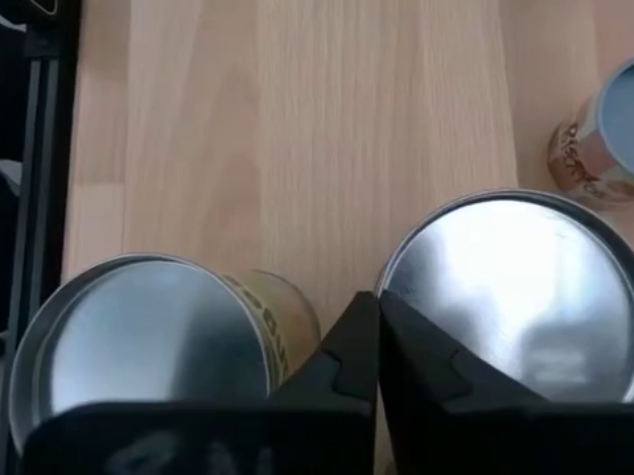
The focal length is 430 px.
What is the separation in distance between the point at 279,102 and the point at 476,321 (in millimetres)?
146

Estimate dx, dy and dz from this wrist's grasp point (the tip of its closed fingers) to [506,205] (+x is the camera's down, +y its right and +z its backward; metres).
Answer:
(-0.028, 0.040, -0.016)

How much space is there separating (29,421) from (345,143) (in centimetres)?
16.0

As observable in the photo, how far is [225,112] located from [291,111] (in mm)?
34

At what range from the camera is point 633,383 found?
4.65 inches

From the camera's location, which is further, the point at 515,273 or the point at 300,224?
the point at 300,224

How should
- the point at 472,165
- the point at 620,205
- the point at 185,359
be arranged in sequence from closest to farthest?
the point at 185,359 < the point at 472,165 < the point at 620,205

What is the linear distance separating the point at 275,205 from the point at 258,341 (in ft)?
0.36

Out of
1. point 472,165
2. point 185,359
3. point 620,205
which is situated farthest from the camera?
point 620,205

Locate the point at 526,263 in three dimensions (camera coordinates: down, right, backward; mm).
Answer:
(8, 62, -123)

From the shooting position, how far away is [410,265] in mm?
124

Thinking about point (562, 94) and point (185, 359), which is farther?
point (562, 94)

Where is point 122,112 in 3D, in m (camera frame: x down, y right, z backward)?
(-0.080, -0.125, -0.280)

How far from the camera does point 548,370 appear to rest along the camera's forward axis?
12.1 cm

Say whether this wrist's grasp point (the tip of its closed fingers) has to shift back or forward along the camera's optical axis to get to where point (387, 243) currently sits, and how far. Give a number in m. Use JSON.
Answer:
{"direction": "forward", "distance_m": 0.091}

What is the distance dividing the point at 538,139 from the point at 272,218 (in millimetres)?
161

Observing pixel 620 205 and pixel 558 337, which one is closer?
pixel 558 337

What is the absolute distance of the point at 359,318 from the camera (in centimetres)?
8.4

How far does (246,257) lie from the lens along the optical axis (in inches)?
8.14

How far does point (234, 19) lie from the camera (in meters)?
0.23

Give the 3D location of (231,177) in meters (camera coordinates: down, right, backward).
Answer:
(-0.030, -0.042, -0.213)

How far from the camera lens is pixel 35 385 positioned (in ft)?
0.36

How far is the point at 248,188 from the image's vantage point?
21.1 cm

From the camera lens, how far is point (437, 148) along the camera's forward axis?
0.664 ft

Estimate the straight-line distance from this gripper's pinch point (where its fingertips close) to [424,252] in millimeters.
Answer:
26

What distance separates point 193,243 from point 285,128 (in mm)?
72

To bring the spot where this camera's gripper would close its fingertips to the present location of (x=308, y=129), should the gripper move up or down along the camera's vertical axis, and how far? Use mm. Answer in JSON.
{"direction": "up", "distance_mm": 71}
